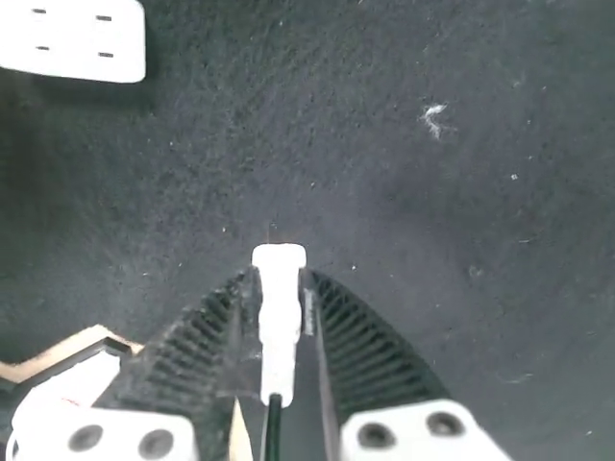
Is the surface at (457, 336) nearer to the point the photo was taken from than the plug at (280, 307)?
no
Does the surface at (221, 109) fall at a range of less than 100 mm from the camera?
no
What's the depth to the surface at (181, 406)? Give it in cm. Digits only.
8.1
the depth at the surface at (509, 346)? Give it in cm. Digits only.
22.3
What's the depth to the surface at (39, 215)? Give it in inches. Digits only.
7.4
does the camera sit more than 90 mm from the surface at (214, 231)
yes
